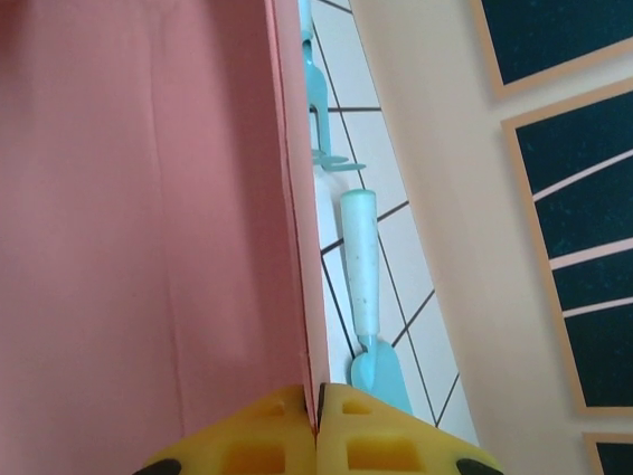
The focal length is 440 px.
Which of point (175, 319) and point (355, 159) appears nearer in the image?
point (175, 319)

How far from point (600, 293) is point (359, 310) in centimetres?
28.4

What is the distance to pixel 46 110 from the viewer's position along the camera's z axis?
159 millimetres

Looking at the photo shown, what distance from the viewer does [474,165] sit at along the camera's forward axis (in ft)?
1.53

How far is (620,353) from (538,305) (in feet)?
0.29

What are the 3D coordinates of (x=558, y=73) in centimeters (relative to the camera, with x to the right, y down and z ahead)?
(22.4, -15.2, 41.5)

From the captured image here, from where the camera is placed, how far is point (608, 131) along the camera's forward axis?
1.338 feet

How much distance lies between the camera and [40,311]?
15.6cm

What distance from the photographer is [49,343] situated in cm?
15.6

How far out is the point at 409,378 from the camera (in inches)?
14.93

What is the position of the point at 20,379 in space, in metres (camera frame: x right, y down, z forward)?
(-0.106, 0.051, 0.153)

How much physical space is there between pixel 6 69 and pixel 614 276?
497 mm

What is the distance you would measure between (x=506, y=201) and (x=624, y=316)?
0.523ft

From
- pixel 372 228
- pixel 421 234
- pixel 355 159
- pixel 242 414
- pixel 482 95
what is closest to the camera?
pixel 242 414

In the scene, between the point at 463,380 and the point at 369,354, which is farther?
the point at 463,380

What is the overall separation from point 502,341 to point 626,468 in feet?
0.60

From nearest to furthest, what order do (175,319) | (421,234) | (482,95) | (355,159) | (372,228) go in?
(175,319), (372,228), (355,159), (482,95), (421,234)

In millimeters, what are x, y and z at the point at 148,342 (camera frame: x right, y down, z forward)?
(-60, 38, 155)

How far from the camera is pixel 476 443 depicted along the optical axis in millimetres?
492

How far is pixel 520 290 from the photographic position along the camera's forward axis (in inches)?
18.67

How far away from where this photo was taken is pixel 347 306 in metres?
0.32

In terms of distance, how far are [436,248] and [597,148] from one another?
179 mm

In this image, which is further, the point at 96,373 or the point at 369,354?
the point at 369,354
